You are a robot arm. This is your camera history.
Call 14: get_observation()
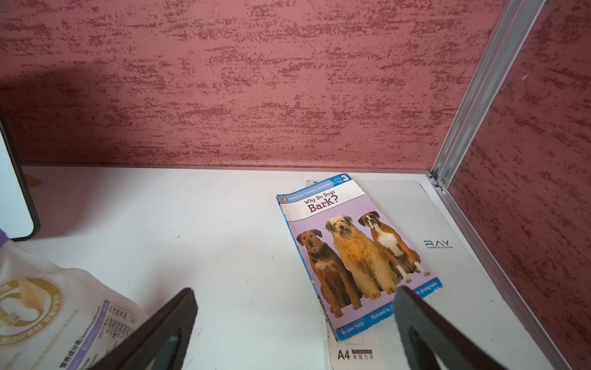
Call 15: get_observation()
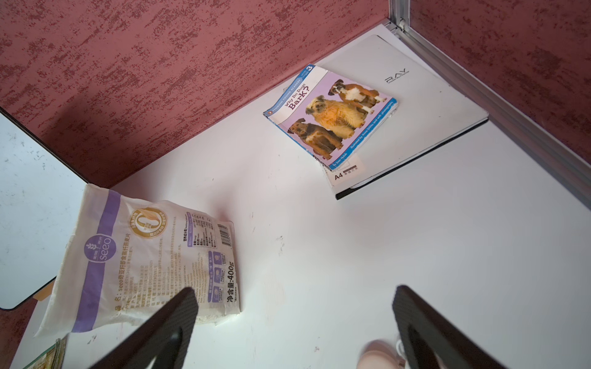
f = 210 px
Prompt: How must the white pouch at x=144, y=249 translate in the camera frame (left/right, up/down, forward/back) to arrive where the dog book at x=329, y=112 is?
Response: right: 25.4 cm, then up: 20.0 cm, then forward: 13.1 cm

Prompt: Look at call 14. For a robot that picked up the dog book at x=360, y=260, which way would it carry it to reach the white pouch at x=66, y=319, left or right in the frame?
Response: left

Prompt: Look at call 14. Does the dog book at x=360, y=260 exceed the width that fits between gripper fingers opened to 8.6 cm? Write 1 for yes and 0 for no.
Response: 1

